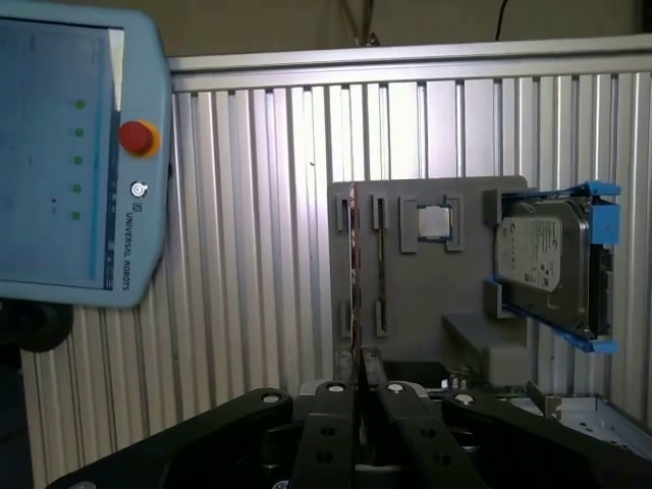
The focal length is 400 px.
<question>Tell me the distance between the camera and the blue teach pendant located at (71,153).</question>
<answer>15.8 inches</answer>
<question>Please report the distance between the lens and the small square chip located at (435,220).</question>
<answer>16.3 inches</answer>
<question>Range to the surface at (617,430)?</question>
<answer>15.3 inches</answer>
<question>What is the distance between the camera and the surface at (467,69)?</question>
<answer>16.3 inches</answer>
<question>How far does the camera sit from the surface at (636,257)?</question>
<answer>16.9 inches</answer>
